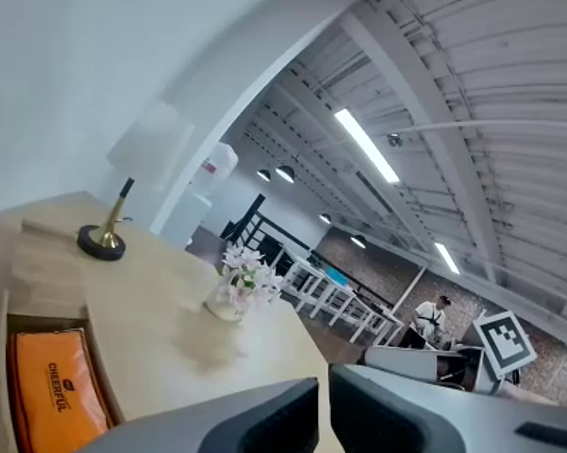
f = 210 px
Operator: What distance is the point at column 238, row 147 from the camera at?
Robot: Around 194.9 inches.
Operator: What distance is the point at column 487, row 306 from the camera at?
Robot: Around 116.2 inches.
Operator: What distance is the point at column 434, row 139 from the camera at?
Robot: Around 69.7 inches.
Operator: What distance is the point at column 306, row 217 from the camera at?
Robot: Around 196.7 inches.
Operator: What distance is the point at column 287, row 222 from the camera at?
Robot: Around 196.4 inches.
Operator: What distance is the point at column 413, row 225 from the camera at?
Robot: Around 163.9 inches.
